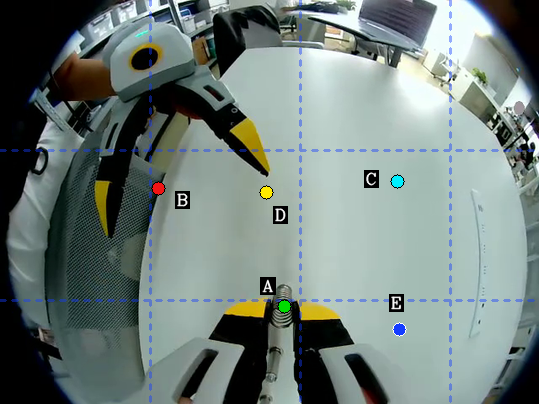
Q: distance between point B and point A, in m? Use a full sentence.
In the real scene, point B and point A are separated by 0.261 meters, point to point.

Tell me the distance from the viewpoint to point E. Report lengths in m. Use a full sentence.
From where the picture was taken, point E is about 0.153 meters away.

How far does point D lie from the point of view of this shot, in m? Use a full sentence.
The distance between the lens and point D is 0.218 meters.

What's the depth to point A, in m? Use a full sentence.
Point A appears at a camera distance of 0.102 meters.

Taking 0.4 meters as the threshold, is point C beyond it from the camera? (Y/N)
N

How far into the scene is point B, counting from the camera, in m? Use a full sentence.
The depth of point B is 0.239 meters.

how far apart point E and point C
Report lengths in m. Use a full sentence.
The Euclidean distance from point E to point C measures 0.204 meters.

